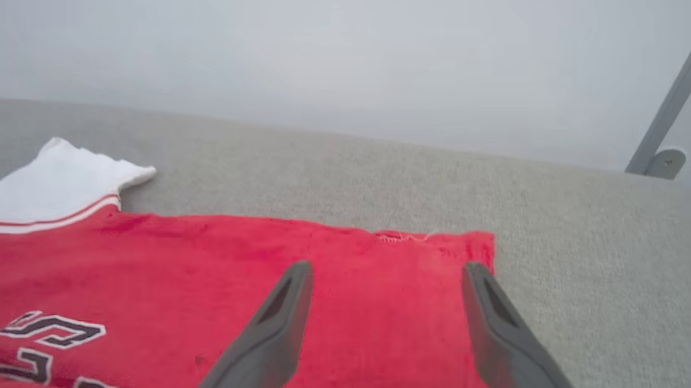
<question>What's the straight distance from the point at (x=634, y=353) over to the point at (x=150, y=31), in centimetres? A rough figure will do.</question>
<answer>approximately 68 cm</answer>
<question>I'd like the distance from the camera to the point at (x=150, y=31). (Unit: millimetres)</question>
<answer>approximately 593 mm</answer>
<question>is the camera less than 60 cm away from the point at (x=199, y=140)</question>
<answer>yes</answer>
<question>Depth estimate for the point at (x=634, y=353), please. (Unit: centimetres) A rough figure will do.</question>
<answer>approximately 19 cm</answer>
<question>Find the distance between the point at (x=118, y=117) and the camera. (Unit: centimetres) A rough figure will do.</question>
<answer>approximately 46 cm</answer>
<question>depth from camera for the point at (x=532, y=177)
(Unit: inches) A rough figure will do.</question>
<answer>approximately 13 in</answer>
